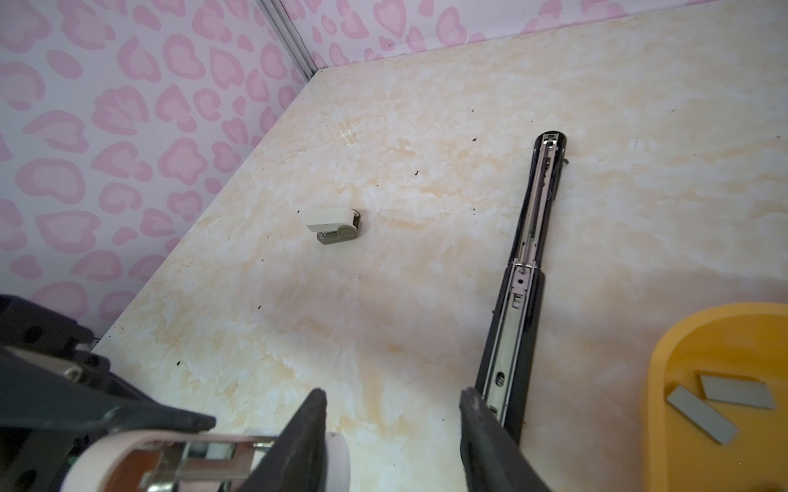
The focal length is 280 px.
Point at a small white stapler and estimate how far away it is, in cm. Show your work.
Position in the image: (335, 224)
Opposite edges: (309, 228), (359, 222)
Span in the image = sqrt((359 - 309)**2 + (228 - 222)**2) = 50 px
True span ~ 6.3 cm
Distance from the camera = focal length * true span / span in the image = 280 * 6.3 / 50 = 35.3 cm
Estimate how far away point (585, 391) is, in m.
0.189
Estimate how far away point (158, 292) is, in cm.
46.5
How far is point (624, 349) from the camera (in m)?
0.192
